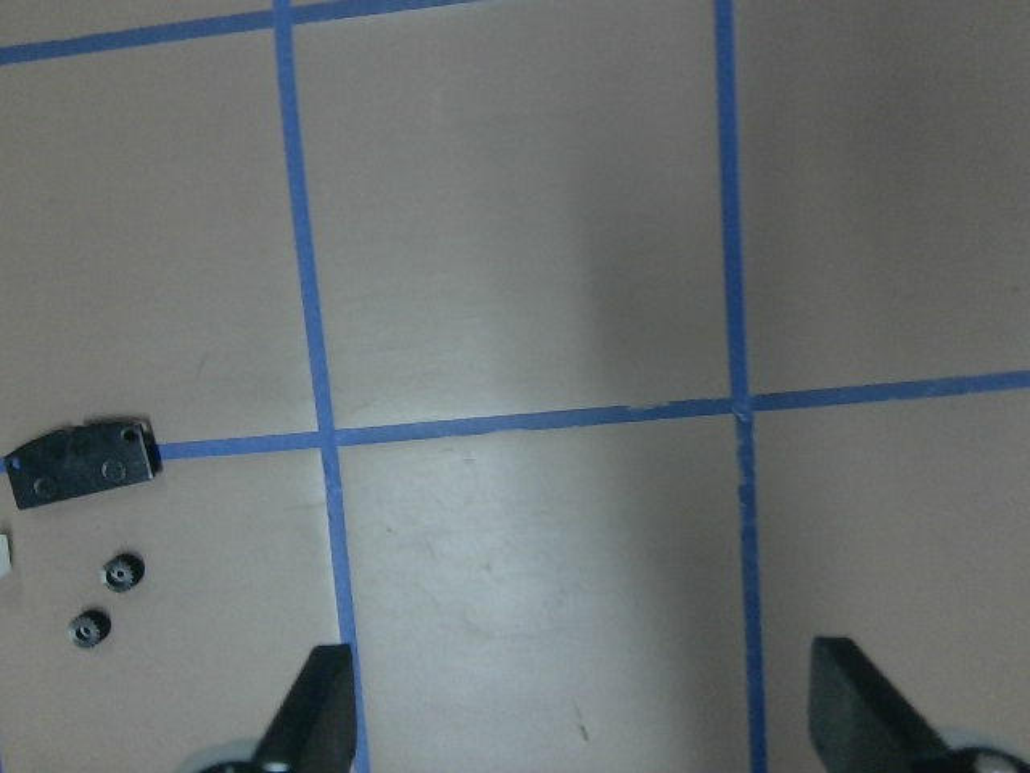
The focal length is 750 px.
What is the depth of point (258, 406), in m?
0.442
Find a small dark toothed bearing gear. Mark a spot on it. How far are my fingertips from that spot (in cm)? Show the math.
Where the fingertips would meet: at (577, 657), depth ≈ 16.0 cm
Small dark toothed bearing gear: at (123, 572), depth ≈ 45.5 cm
Forward = object depth − fingertip depth = 45.5 − 16.0 = 29.5 cm
Right of the fingertips ≈ -25.4 cm
Down from the fingertips ≈ 5.4 cm
Total distance = √(forward² + right² + down²) = √(29.5² + (-25.4)² + 5.4²) = 39.3 cm
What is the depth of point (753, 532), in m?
0.432
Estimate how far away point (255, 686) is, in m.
0.462
